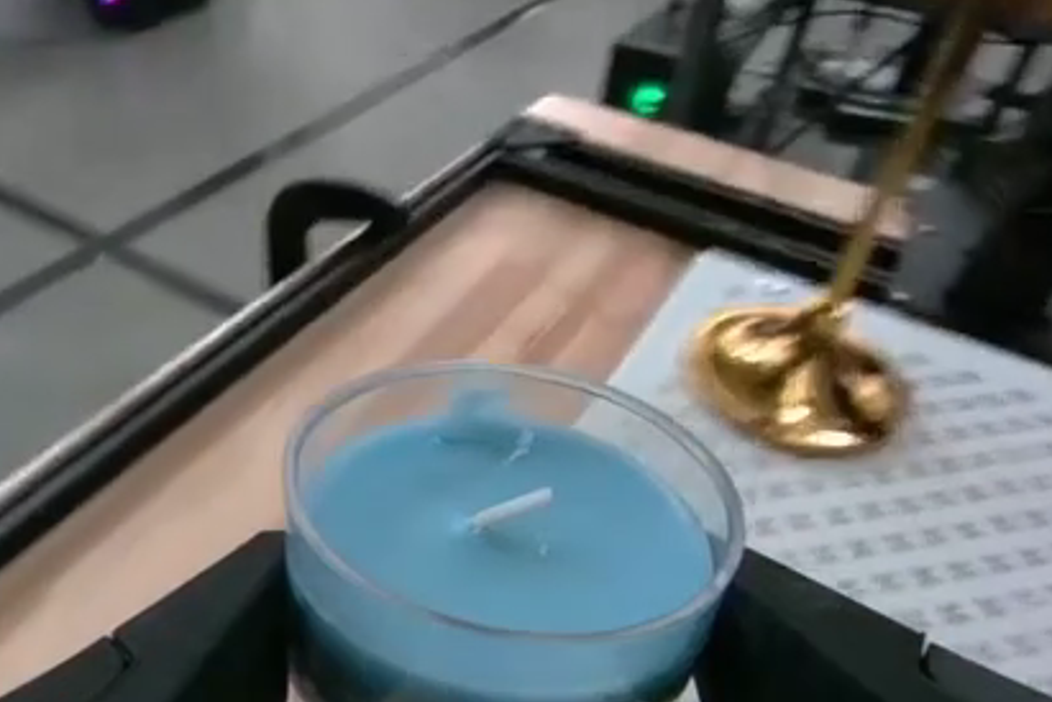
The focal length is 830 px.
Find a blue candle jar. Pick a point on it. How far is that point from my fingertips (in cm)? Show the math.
Where the fingertips would meet: at (490, 588), depth ≈ 11.0 cm
Blue candle jar: at (518, 513), depth ≈ 9.7 cm
Ahead = object depth - fingertip depth = 9.7 - 11.0 = -1.3 cm
Right of the fingertips ≈ 0.2 cm
Down from the fingertips ≈ -1.1 cm
Straight-line distance = √(ahead² + right² + down²) = √((-1.3)² + 0.2² + (-1.1)²) = 1.7 cm
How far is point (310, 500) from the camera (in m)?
0.096
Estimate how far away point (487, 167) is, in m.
0.664
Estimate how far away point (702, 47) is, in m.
1.625
